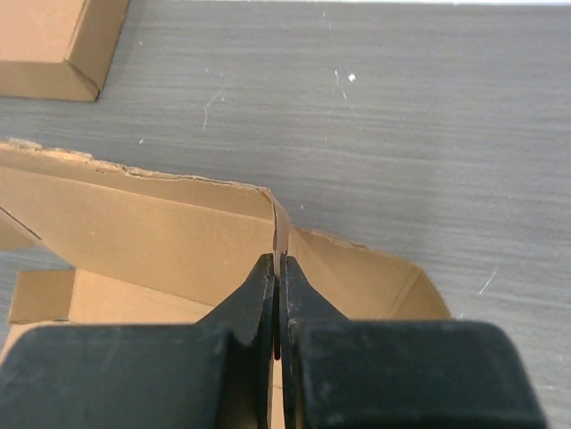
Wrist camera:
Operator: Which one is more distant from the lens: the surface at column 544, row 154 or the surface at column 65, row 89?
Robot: The surface at column 65, row 89
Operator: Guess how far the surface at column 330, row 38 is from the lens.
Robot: 41.6 centimeters
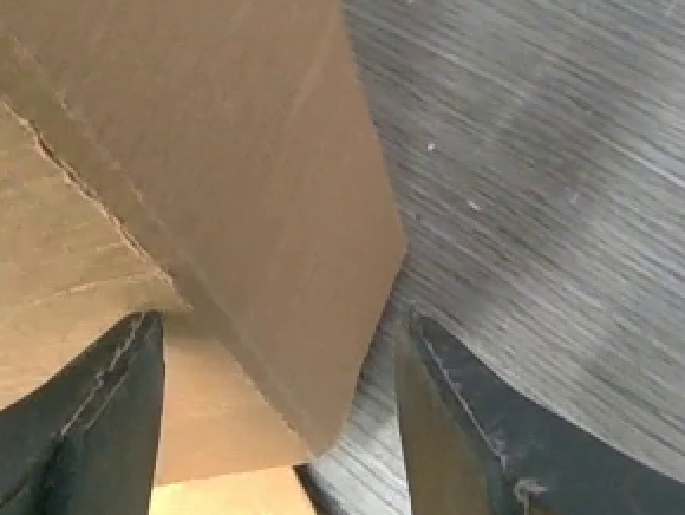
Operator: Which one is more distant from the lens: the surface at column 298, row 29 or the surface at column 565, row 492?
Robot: The surface at column 298, row 29
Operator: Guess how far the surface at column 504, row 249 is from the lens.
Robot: 24.9 centimeters
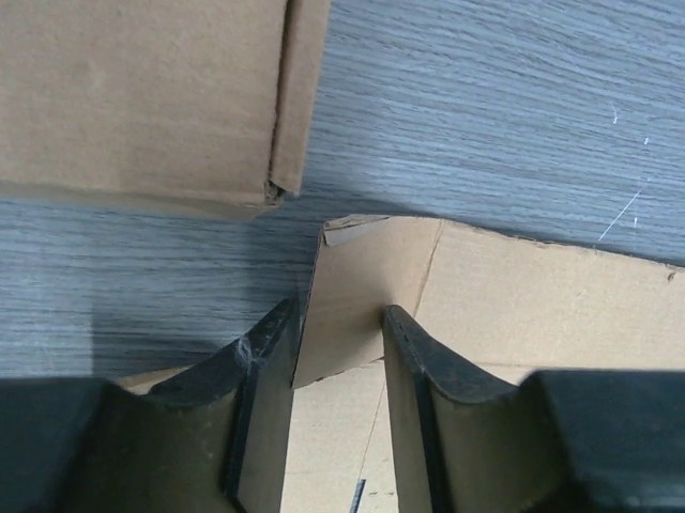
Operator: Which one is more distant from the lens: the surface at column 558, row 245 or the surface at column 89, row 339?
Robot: The surface at column 558, row 245
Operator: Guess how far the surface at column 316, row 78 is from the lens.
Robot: 7.2 centimeters
